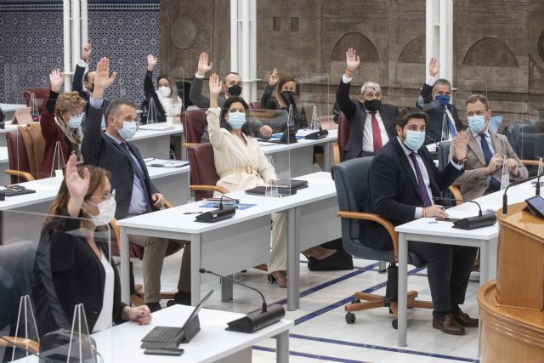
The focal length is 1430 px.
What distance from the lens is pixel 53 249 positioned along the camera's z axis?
5.37 m

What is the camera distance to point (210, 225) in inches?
343

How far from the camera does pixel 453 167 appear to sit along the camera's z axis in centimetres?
986

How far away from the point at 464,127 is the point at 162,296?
624 cm

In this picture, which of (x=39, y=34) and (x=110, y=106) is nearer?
(x=110, y=106)

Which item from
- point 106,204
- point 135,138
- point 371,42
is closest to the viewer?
point 106,204

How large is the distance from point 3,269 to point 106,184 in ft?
3.40

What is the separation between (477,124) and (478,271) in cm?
116

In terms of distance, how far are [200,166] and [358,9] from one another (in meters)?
11.6

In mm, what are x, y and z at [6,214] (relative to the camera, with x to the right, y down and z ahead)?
(-1070, 133, 5748)

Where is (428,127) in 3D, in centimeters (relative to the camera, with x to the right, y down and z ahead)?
(158, -55, 1436)

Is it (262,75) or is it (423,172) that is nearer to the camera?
(423,172)

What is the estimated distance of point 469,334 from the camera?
9151 mm

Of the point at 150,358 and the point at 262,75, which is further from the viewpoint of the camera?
the point at 262,75

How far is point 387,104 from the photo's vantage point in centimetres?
1371

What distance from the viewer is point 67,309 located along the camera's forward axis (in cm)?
536

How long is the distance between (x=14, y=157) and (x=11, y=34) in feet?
47.5

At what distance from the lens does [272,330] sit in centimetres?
605

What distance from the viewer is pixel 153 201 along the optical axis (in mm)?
10014

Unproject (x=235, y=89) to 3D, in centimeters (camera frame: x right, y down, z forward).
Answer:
(-41, -105, 1636)

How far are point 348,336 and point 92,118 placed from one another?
7.45 feet

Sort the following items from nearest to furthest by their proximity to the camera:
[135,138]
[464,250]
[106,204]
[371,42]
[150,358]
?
[150,358]
[106,204]
[464,250]
[135,138]
[371,42]

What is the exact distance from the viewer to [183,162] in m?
12.0
